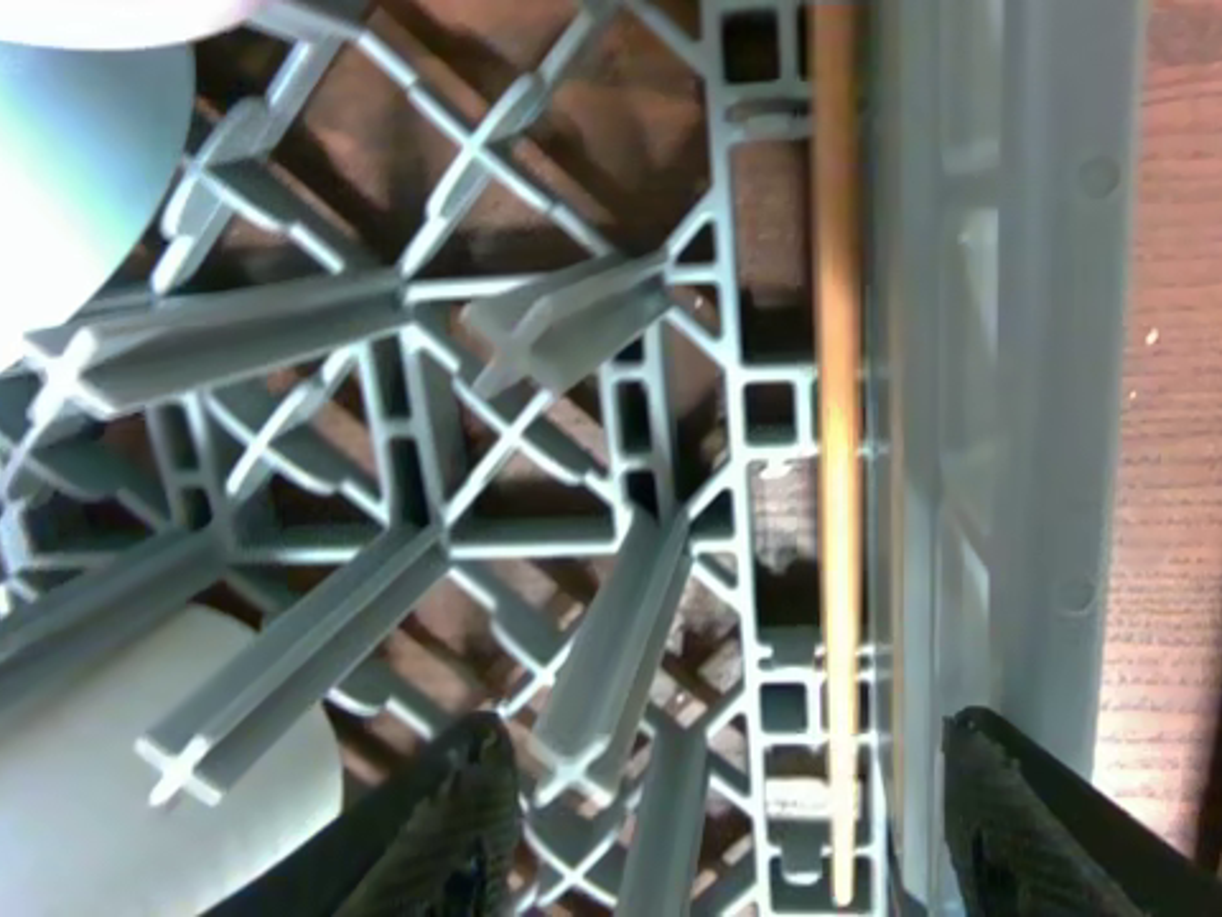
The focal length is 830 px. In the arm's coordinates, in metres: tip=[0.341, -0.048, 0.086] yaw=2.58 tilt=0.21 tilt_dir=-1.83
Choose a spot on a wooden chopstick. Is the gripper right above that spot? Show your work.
Wooden chopstick: at (841, 436)
Going straight down, the gripper lands at: (740, 526)
Error right in the image: about 0.021 m
Error up in the image: about 0.020 m
Image right, in the arm's axes = (cos(yaw), sin(yaw)) = (cos(2.58), sin(2.58)) = (-0.846, 0.533)
Image up, in the arm's axes = (-sin(yaw), cos(yaw)) = (-0.533, -0.846)
Move = error right * image right + error up * image up = 0.021 * (-0.846, 0.533) + 0.020 * (-0.533, -0.846) = (-0.028, -0.006) m
Target = tip + move = (0.341, -0.048) + (-0.028, -0.006) = (0.313, -0.054) m
Length of the move = sqrt((-0.028)^2 + (-0.006)^2) = 0.029 m
Lined up (within 0.02 m)? 0.029 >= 0.02, so no
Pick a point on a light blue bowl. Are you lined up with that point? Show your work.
Light blue bowl: at (6, 128)
Going straight down, the gripper lands at: (740, 526)
Error right in the image: about -0.088 m
Error up in the image: about 0.070 m
Image right, in the arm's axes = (cos(yaw), sin(yaw)) = (cos(2.58), sin(2.58)) = (-0.846, 0.533)
Image up, in the arm's axes = (-sin(yaw), cos(yaw)) = (-0.533, -0.846)
Move = error right * image right + error up * image up = -0.088 * (-0.846, 0.533) + 0.070 * (-0.533, -0.846) = (0.037, -0.106) m
Target = tip + move = (0.341, -0.048) + (0.037, -0.106) = (0.378, -0.154) m
Length of the move = sqrt(0.037^2 + (-0.106)^2) = 0.112 m
Lined up (within 0.02 m)? 0.112 >= 0.02, so no
